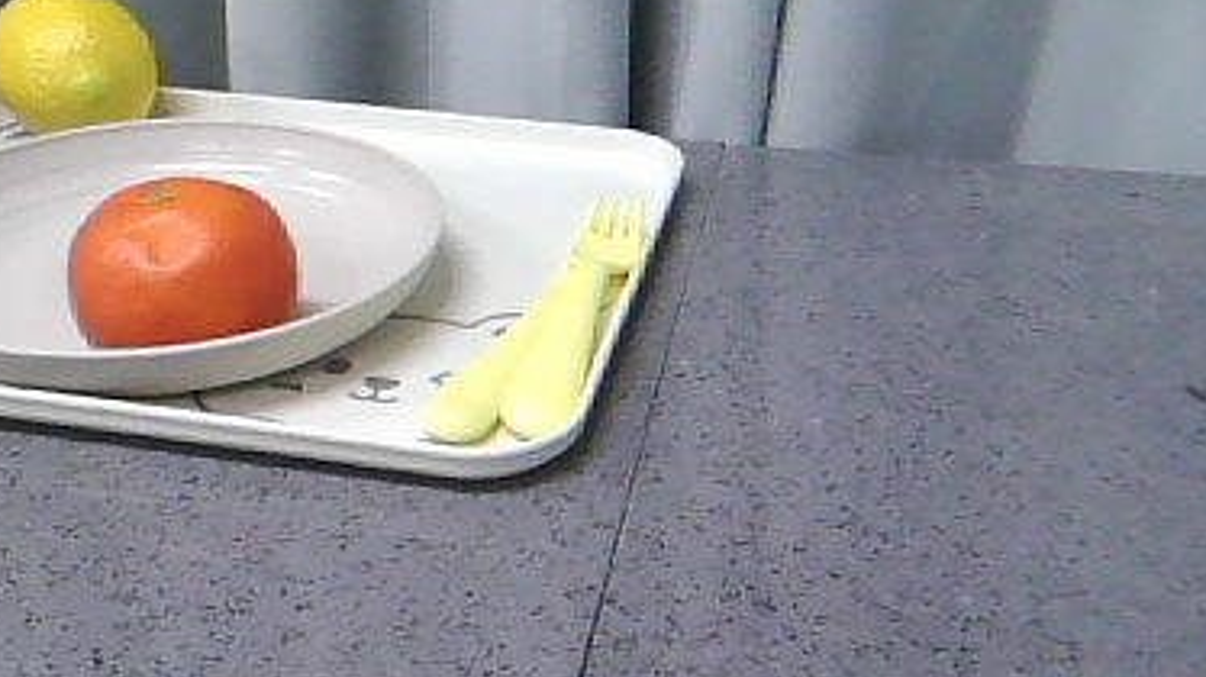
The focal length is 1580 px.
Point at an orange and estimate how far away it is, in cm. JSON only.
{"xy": [182, 262], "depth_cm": 47.2}
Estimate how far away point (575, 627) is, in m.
0.403
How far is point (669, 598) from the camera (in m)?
0.414
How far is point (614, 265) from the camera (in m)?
0.561
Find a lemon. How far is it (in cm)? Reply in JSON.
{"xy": [69, 53], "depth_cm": 64.1}
